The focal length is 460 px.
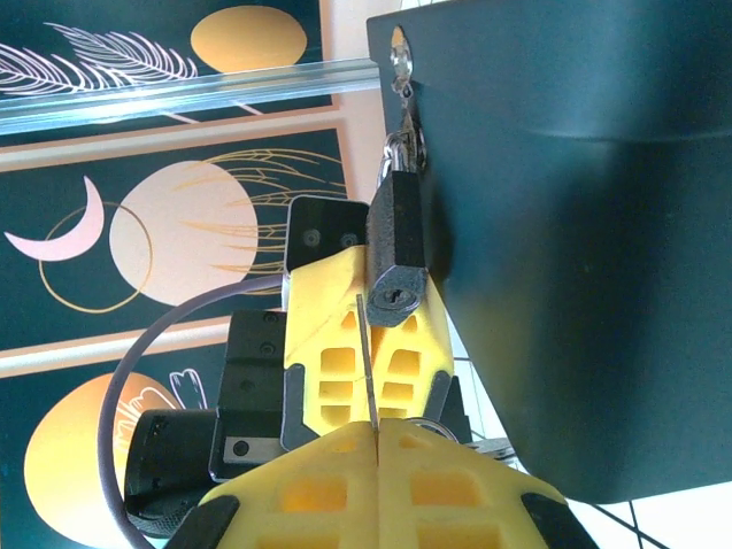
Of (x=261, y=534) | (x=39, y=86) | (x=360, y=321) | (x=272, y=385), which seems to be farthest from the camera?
(x=39, y=86)

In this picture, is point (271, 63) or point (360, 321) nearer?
point (360, 321)

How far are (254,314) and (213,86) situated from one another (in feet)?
2.377

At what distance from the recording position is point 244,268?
770 millimetres

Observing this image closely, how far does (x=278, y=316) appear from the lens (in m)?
0.194

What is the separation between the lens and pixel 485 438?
0.560m

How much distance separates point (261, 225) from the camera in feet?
2.567

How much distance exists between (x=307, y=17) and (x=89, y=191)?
0.467 metres

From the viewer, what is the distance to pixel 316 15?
27.04 inches

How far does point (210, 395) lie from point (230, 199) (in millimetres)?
332

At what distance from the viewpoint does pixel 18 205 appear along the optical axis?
2.502 ft

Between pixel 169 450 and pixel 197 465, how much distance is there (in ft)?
0.051

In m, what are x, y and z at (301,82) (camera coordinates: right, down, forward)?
(-0.114, -0.341, 0.805)

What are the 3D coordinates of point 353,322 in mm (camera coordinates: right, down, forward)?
(-3, 13, 123)

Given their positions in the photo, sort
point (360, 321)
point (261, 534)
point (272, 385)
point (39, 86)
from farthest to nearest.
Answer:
1. point (39, 86)
2. point (272, 385)
3. point (360, 321)
4. point (261, 534)

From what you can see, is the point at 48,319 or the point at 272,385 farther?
the point at 48,319

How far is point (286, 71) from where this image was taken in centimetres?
79.6

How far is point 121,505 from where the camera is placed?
21.0 centimetres

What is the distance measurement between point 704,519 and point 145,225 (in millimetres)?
801

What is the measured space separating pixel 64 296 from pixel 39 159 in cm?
24.6

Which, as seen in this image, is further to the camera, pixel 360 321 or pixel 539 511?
pixel 360 321

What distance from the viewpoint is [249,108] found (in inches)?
31.95

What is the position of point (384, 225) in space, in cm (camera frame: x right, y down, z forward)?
(0.5, -1.4, 12.9)
